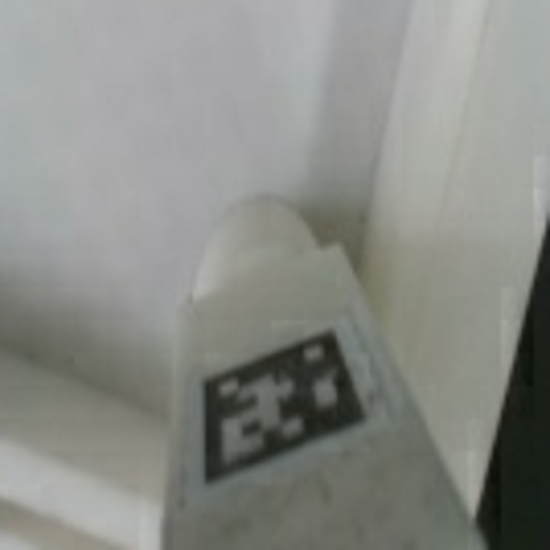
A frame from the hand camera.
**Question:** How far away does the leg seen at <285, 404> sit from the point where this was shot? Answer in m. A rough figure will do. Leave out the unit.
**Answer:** 0.09

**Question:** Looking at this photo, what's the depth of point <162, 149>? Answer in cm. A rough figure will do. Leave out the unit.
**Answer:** 14

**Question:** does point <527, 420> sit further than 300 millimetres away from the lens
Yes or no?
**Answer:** No.

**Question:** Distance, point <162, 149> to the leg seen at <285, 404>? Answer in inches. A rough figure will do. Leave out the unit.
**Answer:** 3

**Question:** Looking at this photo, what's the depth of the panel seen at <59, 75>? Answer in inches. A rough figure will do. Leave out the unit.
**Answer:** 5

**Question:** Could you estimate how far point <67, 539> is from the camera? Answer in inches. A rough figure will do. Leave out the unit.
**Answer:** 5

